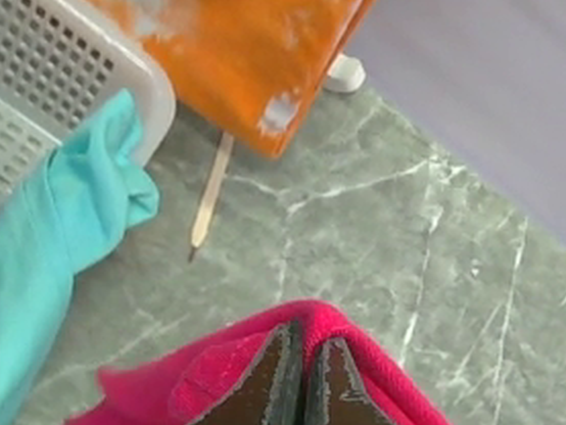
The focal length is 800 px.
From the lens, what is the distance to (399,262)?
697 millimetres

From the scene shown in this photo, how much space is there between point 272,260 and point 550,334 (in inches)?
11.67

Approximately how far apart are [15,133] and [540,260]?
493 mm

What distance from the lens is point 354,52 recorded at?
0.729 m

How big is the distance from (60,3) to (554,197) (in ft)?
1.577

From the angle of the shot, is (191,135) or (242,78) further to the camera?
(191,135)

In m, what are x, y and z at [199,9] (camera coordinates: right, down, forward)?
(-0.049, -0.122, 0.494)

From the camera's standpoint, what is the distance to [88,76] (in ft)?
1.782

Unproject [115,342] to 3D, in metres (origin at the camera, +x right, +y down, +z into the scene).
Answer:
(-0.116, 0.091, 0.566)

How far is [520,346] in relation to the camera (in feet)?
2.383

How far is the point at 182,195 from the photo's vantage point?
2.053ft

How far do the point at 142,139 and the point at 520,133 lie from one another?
0.368 meters

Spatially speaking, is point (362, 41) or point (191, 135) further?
point (362, 41)

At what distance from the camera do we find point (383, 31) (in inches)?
27.49

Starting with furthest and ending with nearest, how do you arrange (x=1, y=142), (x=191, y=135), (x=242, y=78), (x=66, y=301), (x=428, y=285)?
(x=428, y=285) → (x=191, y=135) → (x=1, y=142) → (x=242, y=78) → (x=66, y=301)

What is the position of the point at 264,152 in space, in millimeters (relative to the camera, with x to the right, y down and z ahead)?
(-11, -39, 533)

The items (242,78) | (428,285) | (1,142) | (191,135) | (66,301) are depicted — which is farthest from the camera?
(428,285)

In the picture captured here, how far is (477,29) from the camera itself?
0.653 metres

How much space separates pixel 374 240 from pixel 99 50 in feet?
0.943

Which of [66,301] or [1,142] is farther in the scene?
[1,142]

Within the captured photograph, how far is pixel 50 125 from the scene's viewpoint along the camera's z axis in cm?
58.2

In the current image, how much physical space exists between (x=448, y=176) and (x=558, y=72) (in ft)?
0.497

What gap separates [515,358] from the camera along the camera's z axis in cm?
72.1
